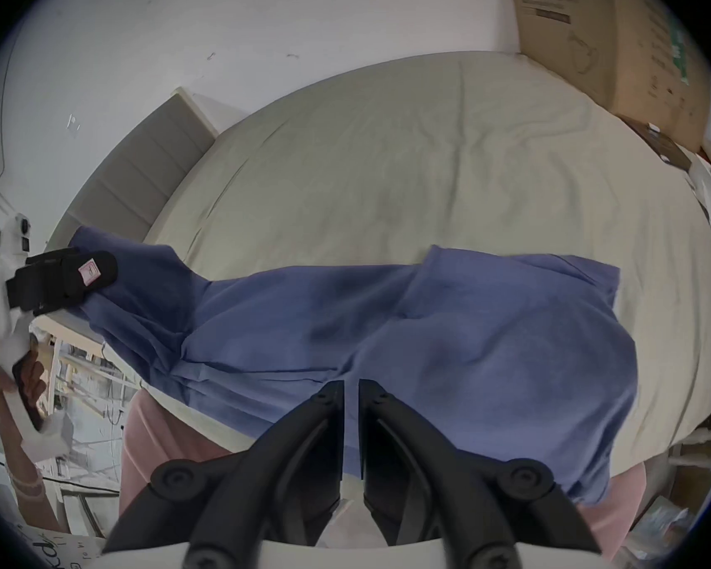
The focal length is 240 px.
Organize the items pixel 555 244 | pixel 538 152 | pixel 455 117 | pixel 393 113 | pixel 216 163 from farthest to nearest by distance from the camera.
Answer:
pixel 216 163, pixel 393 113, pixel 455 117, pixel 538 152, pixel 555 244

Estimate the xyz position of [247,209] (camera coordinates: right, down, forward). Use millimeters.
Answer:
(-191, -134, 379)

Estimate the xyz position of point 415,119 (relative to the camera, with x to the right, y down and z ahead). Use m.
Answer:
(0.107, -0.287, 0.340)

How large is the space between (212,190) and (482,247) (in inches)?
24.26

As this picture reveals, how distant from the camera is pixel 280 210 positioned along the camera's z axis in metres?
0.34

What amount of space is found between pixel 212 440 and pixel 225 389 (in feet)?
0.24

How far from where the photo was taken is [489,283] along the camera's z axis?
6.52 inches

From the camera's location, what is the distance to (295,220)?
0.31m

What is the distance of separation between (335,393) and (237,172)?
1.915 ft

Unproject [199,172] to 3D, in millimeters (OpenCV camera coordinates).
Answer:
(-574, -419, 691)

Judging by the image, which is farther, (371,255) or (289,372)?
(371,255)

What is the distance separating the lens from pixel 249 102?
84.6 centimetres

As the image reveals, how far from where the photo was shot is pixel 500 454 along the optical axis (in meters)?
0.11

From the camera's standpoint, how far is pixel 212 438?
20.1 centimetres

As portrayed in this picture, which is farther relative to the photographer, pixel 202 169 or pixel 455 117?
pixel 202 169

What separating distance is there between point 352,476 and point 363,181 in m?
0.33

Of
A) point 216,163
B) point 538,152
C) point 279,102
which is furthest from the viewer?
point 279,102

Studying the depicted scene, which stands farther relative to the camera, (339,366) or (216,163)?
(216,163)

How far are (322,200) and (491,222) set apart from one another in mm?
213

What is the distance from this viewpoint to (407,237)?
9.18 inches

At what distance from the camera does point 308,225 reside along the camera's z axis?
29.5cm

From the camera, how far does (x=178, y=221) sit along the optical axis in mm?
522

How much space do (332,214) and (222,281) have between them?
17.6 centimetres
